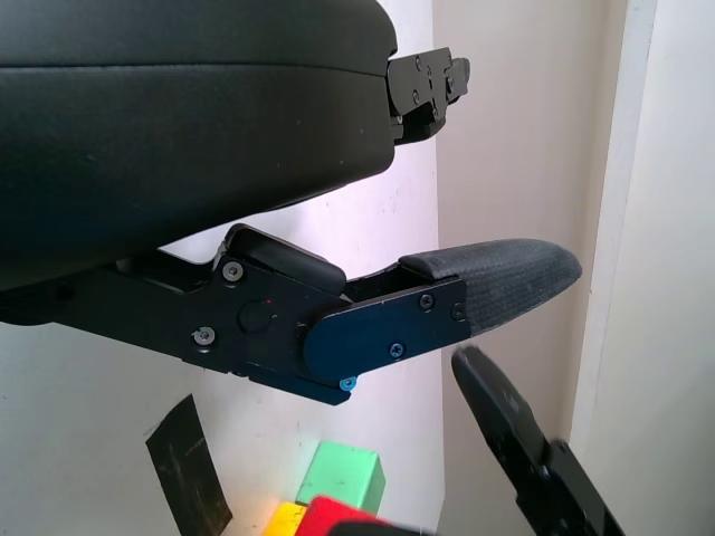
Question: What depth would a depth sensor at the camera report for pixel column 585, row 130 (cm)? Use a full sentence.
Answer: The image puts pixel column 585, row 130 at a depth of 29.6 cm.

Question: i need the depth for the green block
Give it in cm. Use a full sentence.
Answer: The camera sees the green block at a depth of 16.3 cm.

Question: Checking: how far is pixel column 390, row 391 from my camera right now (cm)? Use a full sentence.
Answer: From the viewpoint of this photo, pixel column 390, row 391 is 24.9 cm away.

